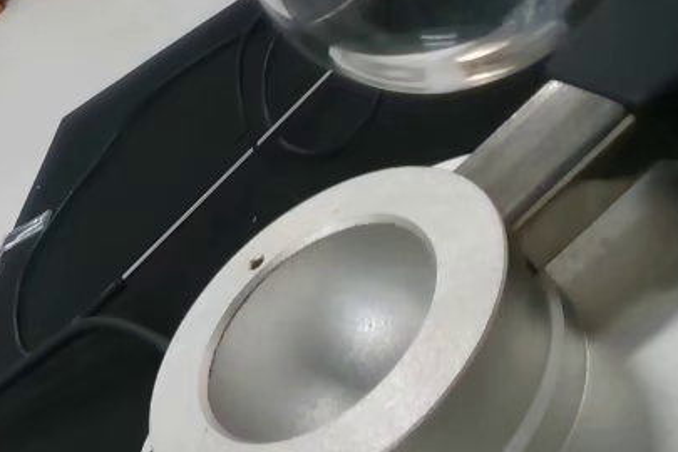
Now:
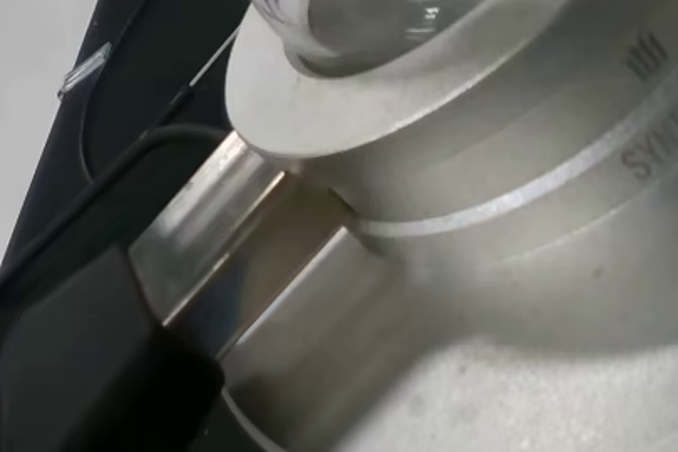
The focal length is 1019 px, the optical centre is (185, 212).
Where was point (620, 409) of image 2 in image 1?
out of view
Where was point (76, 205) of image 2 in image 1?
[5, 376]
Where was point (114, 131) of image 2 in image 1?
[48, 303]
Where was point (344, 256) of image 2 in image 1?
out of view
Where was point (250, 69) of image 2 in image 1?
[171, 399]
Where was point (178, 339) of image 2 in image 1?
out of view
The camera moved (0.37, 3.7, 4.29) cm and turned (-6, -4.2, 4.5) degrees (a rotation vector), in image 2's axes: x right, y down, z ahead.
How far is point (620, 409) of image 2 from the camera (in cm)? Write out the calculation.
In image 1: out of view, so can't triangulate
Depth by eye ≈ 10.8 cm
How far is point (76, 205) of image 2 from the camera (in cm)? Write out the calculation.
In image 1: (5, 376)
Lens distortion: small
With the camera's turn undone = (5, 376) rotated by (6, 4.2, -4.5) degrees = (92, 277)
Disparity in y = 277 − 205 = 72 px
Pixels from centre = 277 − 212 = 65 px
Depth = (focal length × move down − pixels from centre × move ahead) / disparity = (1019 × 3.7 − 65 × 4.29) / 72 = (3770.3 − 278.85) / 72 = 3491.45 / 72 = 48.5 cm
